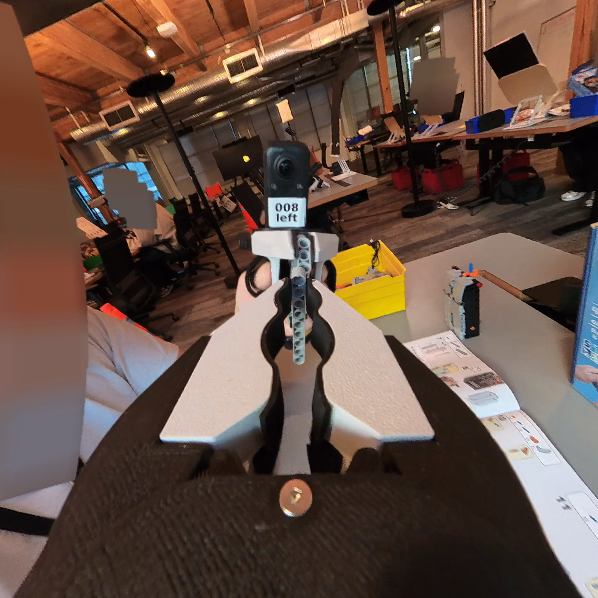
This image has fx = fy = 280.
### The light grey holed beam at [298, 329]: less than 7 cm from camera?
Nope

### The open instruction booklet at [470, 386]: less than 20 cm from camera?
Nope

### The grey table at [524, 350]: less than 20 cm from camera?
Nope

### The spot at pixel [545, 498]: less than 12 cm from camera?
Nope

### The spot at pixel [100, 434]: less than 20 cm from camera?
Nope

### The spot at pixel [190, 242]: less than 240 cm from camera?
Nope

